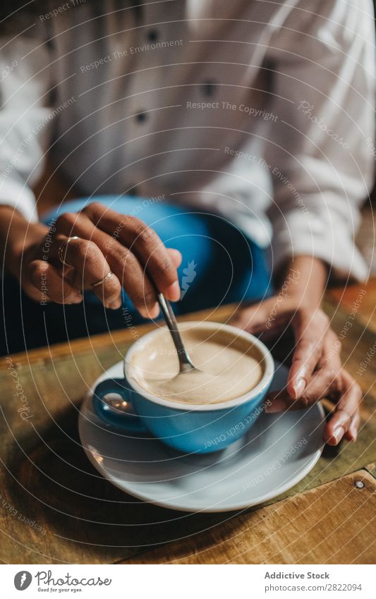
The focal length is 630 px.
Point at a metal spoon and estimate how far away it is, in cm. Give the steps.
Position in the image: (176, 335)
Edges: (160, 293), (188, 371)
Apparent size = √((188 - 160)² + (371 - 293)²) = 83 px
True size ≈ 5.8 cm
Distance from the camera = focal length × true size / apparent size = 630 × 5.8 / 83 = 44.0 cm
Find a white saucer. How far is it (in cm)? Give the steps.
Position in the image: (207, 473)
Edges: (91, 461), (319, 454)
Apparent size = √((319 - 91)² + (461 - 454)²) = 228 px
True size ≈ 14.5 cm
Distance from the camera = focal length × true size / apparent size = 630 × 14.5 / 228 = 40.1 cm
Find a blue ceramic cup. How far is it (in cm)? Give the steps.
Position in the image: (181, 415)
Edges: (94, 409), (264, 396)
Apparent size = √((264 - 94)² + (409 - 396)²) = 170 px
True size ≈ 10.8 cm
Distance from the camera = focal length × true size / apparent size = 630 × 10.8 / 170 = 40.0 cm
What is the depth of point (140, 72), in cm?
59.5
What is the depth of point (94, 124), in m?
0.598
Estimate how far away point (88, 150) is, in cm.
61.7
